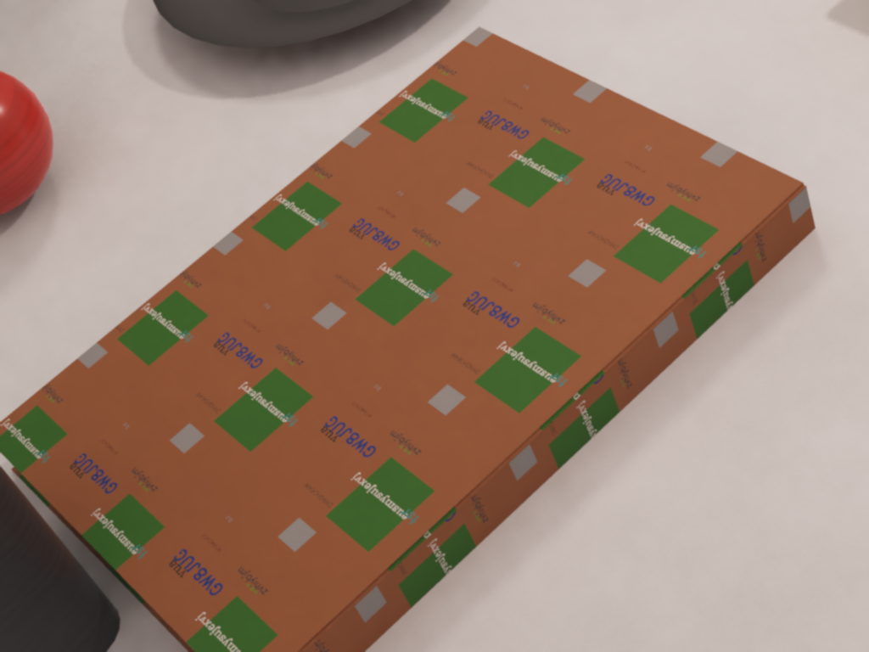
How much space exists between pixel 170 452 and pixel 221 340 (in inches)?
1.85

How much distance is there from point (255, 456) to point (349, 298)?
67 millimetres

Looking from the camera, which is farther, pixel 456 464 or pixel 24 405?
pixel 24 405

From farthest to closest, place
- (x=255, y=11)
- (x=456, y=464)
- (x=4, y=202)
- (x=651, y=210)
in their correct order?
(x=255, y=11) → (x=4, y=202) → (x=651, y=210) → (x=456, y=464)

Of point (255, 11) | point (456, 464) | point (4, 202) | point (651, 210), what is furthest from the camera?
point (255, 11)

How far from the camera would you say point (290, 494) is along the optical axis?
1.741 feet

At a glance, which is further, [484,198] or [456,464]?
[484,198]

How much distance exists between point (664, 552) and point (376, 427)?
0.098 metres

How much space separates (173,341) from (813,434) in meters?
0.217

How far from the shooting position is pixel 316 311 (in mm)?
580

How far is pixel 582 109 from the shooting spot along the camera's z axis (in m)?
0.606

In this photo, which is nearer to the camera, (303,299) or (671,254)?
(671,254)

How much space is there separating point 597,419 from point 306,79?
23.5cm

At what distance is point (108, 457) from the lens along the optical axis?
0.566 m

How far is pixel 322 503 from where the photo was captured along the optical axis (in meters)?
0.524

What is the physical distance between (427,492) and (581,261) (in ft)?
0.314

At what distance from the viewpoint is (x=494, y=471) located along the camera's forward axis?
0.513 meters

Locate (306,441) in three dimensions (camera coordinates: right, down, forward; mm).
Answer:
(-40, 36, 543)

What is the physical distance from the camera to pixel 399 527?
20.04 inches

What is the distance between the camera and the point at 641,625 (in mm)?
486

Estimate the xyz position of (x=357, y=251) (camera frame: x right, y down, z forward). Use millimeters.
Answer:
(-26, -25, 594)

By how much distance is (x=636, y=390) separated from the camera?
0.539 meters

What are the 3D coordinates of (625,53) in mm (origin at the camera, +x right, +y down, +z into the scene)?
(71, -102, 651)
